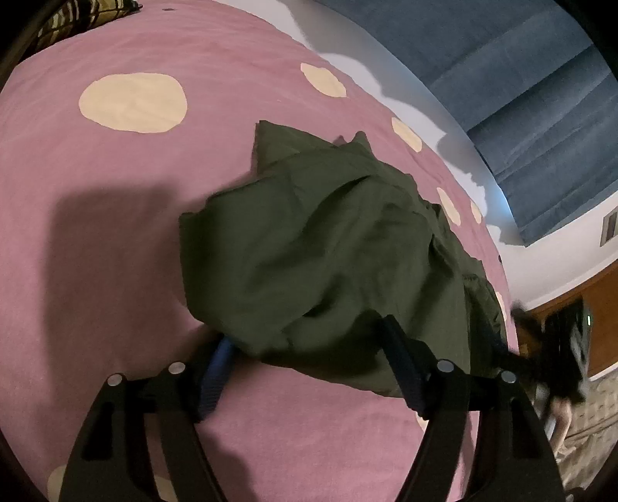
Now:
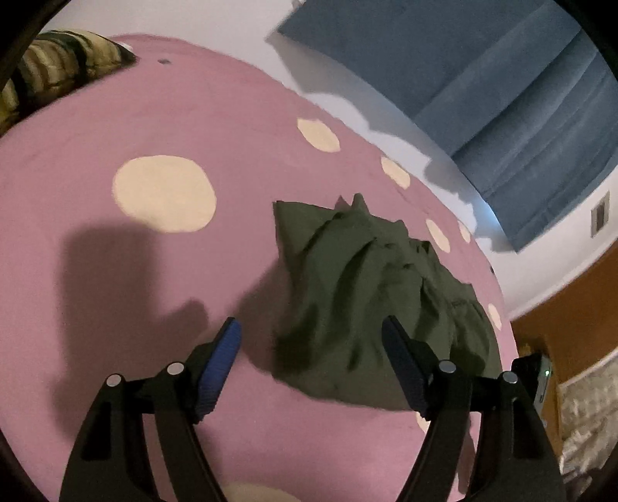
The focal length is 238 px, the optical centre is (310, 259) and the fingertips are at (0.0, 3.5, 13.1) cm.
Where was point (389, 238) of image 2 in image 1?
[395, 181]
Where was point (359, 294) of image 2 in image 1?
[349, 218]
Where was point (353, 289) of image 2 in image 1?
[341, 211]
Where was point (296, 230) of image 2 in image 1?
[277, 147]
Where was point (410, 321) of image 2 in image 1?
[415, 276]
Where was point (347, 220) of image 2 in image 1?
[343, 149]
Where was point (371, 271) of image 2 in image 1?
[368, 204]
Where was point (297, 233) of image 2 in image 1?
[278, 149]
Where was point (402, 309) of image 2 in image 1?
[407, 256]
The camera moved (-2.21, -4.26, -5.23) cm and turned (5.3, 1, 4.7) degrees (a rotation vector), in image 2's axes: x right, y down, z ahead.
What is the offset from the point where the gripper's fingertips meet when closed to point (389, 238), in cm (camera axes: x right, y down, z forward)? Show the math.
Match in image 1: (395, 181)
Lens distortion: too large to triangulate
Depth ≈ 33.6 cm
Right of the camera ≈ 11.5 cm
Down from the camera ≈ -3.0 cm
Offset = (right, down, depth) − fingertips = (11.5, -3.0, 33.6) − (0.0, 3.5, 13.1) = (11.5, -6.5, 20.5) cm
Is that point where the fingertips would close? no
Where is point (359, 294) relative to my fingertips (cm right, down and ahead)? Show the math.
Match in image 1: (349, 218)
Lens distortion: small
Corrected for the turn = (349, 218) rotated by (-5.3, -1, -4.7) degrees = (342, 238)
Disparity in y = 238 − 294 = -56 px
Pixels from centre = 238 − 259 = -21 px
Depth = (focal length × move down − pixels from centre × move ahead) ÷ disparity = (238 × (-4.26) − (-21) × (-5.23)) ÷ (-56) = (-1013.88 − 109.83) ÷ (-56) = -1123.71 ÷ (-56) = 20.1 cm
Right of the camera = (x − centre x) × depth ÷ focal length = (359 − 310) × 20.1 ÷ 238 = 4.1 cm
Down from the camera = (y − centre y) × depth ÷ focal length = (294 − 259) × 20.1 ÷ 238 = 3.0 cm
Offset = (right, down, depth) − fingertips = (4.1, 3.0, 20.1) − (0.0, 3.5, 13.1) = (4.1, -0.5, 7.0) cm
Is that point where the fingertips would close? no
